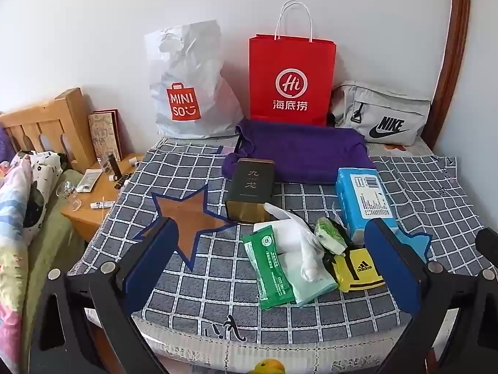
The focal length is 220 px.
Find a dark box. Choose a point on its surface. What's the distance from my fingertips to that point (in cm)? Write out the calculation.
Where the fingertips would meet: pixel (271, 213), depth ≈ 13.1 cm
Dark box: pixel (252, 184), depth ≈ 40.3 cm
Forward = object depth − fingertip depth = 40.3 − 13.1 = 27.2 cm
Right of the fingertips ≈ -3.5 cm
Down from the fingertips ≈ 1.8 cm
Straight-line distance = √(forward² + right² + down²) = √(27.2² + (-3.5)² + 1.8²) = 27.5 cm
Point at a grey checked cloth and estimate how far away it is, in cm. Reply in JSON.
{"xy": [211, 301], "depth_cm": 27.7}
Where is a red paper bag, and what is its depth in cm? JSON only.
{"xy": [290, 70], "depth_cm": 56.2}
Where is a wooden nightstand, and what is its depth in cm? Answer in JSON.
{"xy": [86, 220], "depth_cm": 53.4}
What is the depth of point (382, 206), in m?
0.374
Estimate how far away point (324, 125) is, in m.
0.656
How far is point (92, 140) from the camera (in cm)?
74.3
